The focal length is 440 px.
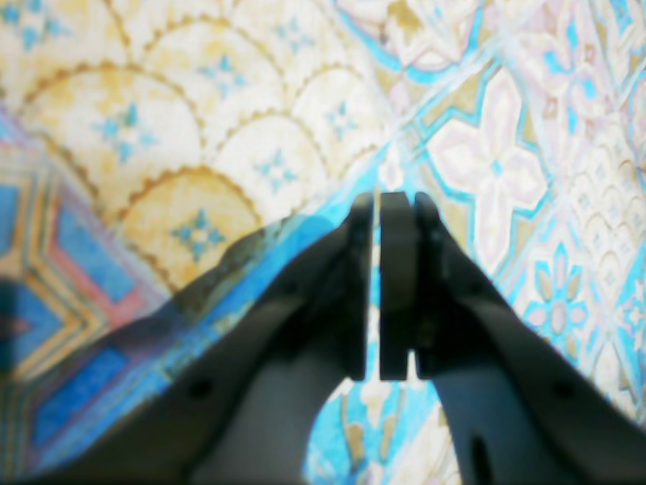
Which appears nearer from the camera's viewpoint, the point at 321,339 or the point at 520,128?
the point at 321,339

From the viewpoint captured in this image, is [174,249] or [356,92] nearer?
[174,249]

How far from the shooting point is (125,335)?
0.107 m

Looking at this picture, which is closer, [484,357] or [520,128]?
[484,357]

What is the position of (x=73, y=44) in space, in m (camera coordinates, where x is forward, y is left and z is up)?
(0.103, 0.052, 0.042)

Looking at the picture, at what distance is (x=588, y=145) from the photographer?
0.740 ft

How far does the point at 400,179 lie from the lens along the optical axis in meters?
0.152

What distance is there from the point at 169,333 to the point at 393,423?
82mm

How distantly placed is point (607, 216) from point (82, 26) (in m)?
0.262

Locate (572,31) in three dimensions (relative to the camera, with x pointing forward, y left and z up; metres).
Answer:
(0.216, -0.132, 0.112)

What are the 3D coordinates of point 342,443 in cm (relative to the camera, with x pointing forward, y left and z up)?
(13.8, -0.7, -6.3)

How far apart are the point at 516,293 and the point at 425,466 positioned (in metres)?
0.085

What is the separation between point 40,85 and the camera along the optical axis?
0.100m

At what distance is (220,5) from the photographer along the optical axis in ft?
0.390

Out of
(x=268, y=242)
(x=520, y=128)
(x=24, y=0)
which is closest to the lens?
(x=24, y=0)

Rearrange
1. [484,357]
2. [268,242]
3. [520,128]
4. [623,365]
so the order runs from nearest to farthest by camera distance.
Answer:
[484,357], [268,242], [520,128], [623,365]

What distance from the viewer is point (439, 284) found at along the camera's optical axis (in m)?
0.087

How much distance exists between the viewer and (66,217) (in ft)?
0.333

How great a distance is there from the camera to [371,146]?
0.145 m

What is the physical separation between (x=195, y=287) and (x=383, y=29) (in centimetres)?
10.3

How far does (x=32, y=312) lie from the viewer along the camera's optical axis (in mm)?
98

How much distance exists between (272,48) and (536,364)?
107 millimetres
